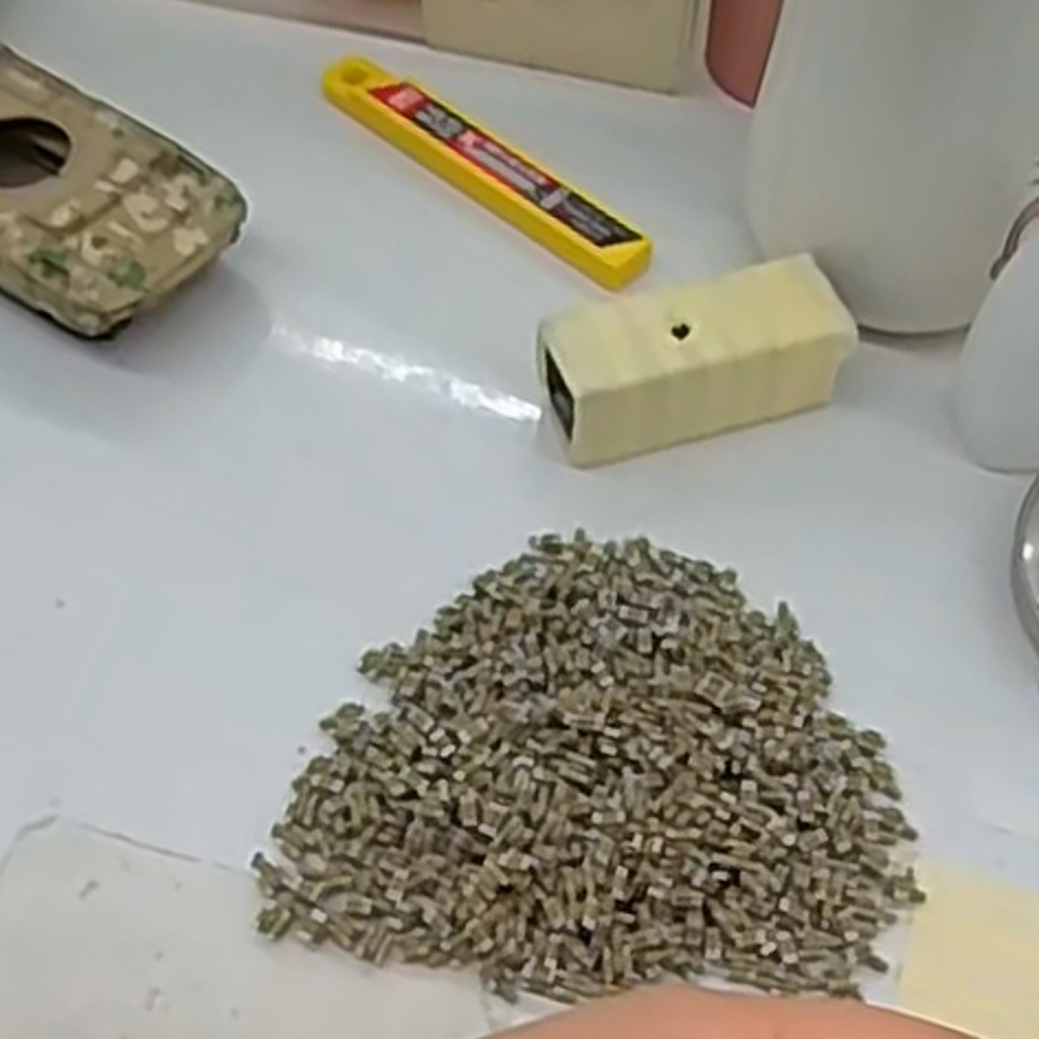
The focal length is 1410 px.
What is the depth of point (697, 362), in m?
0.30
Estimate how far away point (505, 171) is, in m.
0.35
